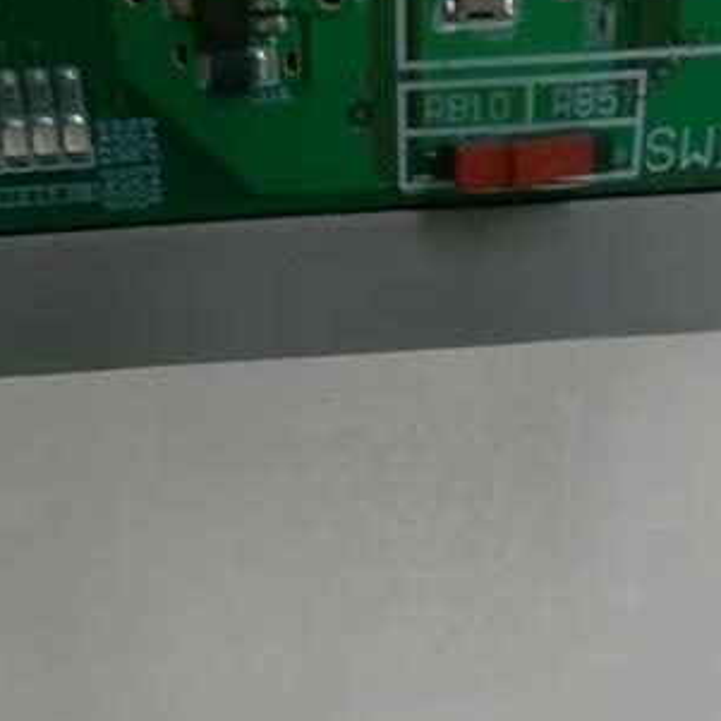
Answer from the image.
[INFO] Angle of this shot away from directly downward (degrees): 16
